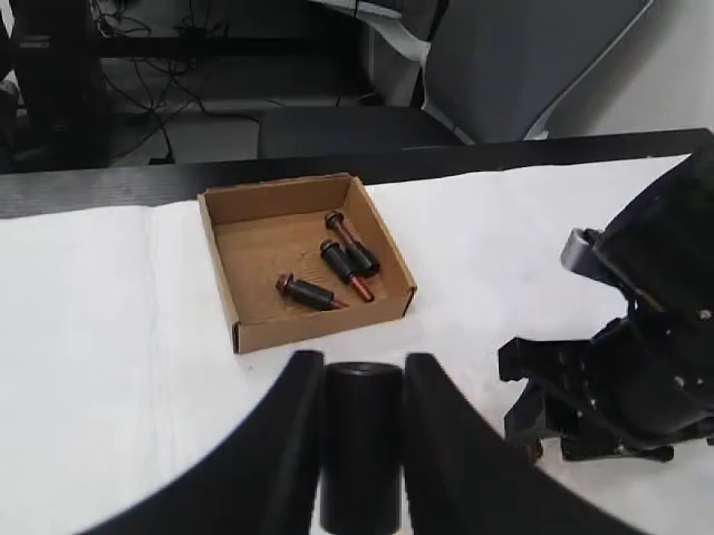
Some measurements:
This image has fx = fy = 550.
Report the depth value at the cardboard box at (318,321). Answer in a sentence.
The depth of the cardboard box at (318,321) is 441 mm.
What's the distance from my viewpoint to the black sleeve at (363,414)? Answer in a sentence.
From the lens, the black sleeve at (363,414) is about 113 mm away.
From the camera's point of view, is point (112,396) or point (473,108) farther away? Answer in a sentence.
Depth comparison of point (473,108) and point (112,396): the farther is point (473,108).
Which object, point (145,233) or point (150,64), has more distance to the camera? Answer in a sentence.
Comparing point (150,64) and point (145,233), the more distant object is point (150,64).
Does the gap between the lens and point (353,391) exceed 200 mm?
No.
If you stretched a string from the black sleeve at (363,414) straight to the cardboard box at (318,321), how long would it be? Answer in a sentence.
A string stretched from the black sleeve at (363,414) to the cardboard box at (318,321) would measure 331 mm.
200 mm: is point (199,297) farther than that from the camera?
Yes.
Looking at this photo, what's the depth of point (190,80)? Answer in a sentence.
The z-distance from the camera to point (190,80) is 2092 mm.
